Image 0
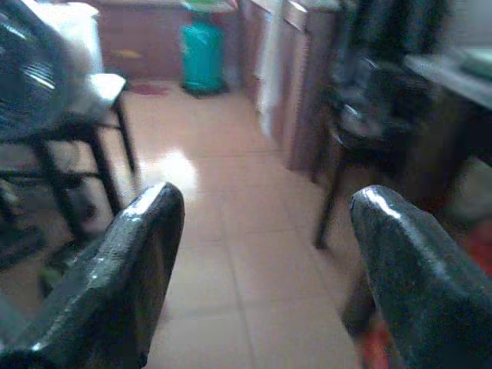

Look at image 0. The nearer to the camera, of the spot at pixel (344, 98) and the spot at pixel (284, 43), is the spot at pixel (344, 98).
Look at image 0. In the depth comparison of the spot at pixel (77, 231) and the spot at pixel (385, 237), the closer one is the spot at pixel (385, 237).
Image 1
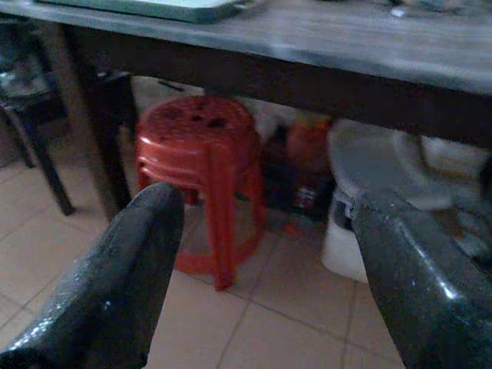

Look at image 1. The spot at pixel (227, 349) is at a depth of 29.9 inches.
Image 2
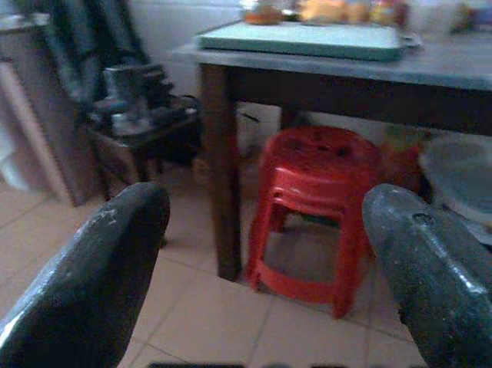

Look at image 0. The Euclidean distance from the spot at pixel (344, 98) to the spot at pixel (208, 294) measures 25.9 inches.
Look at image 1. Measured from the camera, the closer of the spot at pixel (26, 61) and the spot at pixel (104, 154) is the spot at pixel (104, 154).
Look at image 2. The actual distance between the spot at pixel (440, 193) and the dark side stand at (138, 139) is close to 33.8 inches.
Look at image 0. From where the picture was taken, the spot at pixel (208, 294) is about 34.4 inches away.
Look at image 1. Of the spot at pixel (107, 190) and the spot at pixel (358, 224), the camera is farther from the spot at pixel (107, 190).
